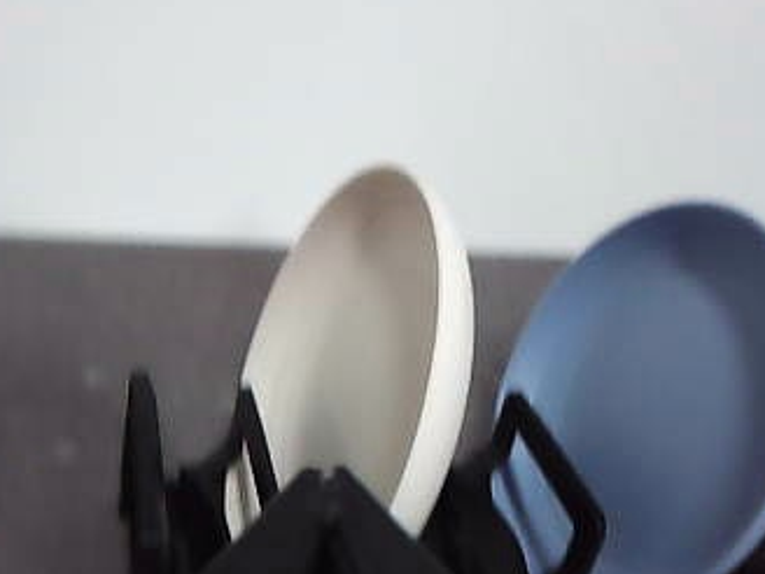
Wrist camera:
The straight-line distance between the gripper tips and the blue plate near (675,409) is forty centimetres.
